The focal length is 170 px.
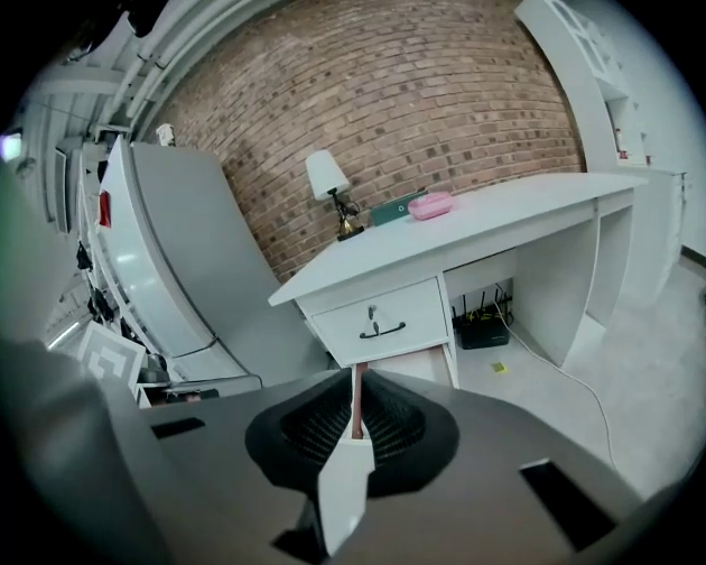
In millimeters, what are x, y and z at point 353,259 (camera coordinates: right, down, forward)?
(1, -52, 383)

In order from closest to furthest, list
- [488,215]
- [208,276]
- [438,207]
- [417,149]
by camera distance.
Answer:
[488,215] < [438,207] < [208,276] < [417,149]

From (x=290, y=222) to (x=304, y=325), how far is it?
2.161 ft

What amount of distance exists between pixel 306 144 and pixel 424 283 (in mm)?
904

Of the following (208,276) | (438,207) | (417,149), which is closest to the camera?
(438,207)

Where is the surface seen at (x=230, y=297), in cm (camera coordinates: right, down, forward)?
(-52.1, 6.4, 63.0)

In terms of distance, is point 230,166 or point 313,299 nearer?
point 313,299

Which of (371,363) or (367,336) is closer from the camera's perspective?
(367,336)

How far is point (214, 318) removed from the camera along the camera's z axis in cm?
52.8

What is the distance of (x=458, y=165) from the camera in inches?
26.98

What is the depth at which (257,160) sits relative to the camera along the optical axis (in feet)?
2.53

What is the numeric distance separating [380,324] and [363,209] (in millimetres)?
647

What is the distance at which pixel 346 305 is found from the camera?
394mm

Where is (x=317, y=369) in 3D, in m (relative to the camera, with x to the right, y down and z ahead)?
(-0.235, 0.575, 1.042)

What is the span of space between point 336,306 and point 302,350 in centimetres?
73.1

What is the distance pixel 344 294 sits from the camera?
1.236 feet

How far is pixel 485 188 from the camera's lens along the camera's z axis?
0.66 m

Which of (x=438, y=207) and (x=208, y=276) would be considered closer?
(x=438, y=207)

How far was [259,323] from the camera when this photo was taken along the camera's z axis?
742 millimetres

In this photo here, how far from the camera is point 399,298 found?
37.0 centimetres

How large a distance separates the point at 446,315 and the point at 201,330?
2.500 ft

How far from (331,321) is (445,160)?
0.92 meters

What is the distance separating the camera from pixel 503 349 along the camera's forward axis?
702 mm
